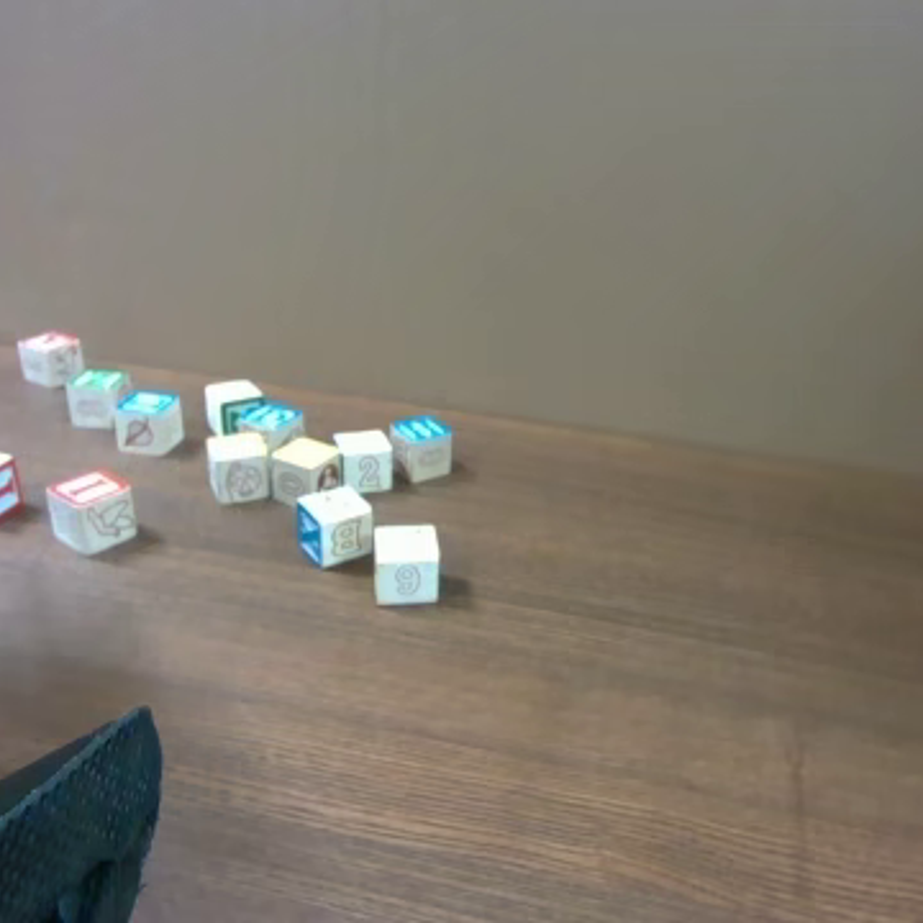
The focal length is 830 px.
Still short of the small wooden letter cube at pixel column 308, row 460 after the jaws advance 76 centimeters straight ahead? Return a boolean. false
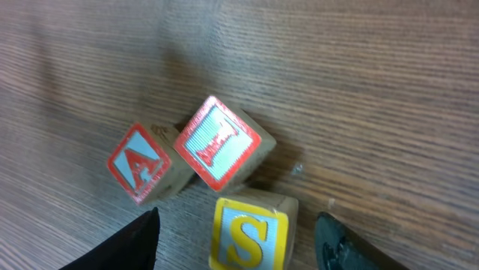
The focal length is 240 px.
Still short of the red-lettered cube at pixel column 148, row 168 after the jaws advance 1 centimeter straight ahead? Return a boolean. true
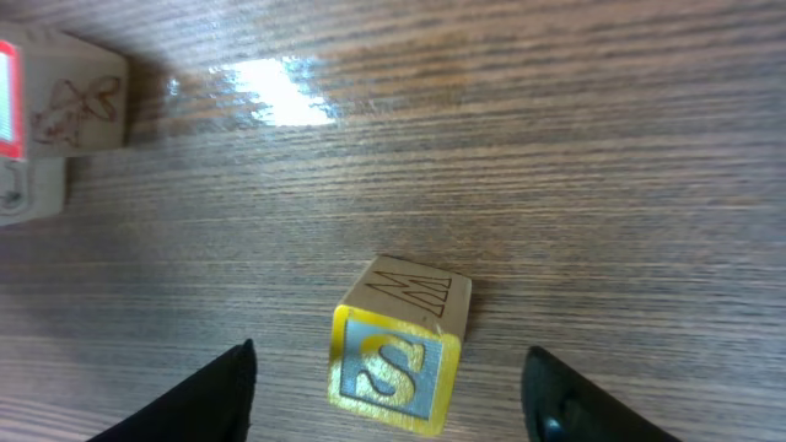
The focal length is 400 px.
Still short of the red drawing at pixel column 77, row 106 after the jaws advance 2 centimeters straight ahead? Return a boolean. true
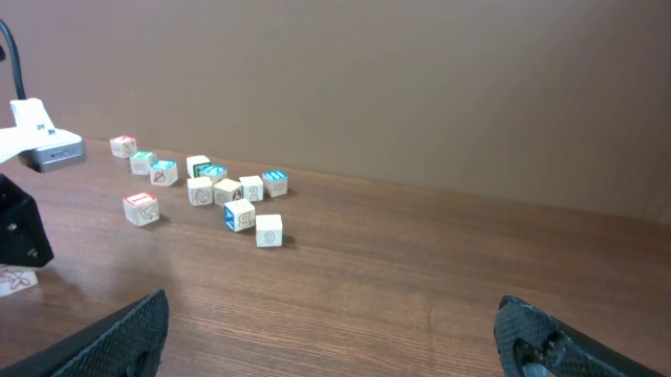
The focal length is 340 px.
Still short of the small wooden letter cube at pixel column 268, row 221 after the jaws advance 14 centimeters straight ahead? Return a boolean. true
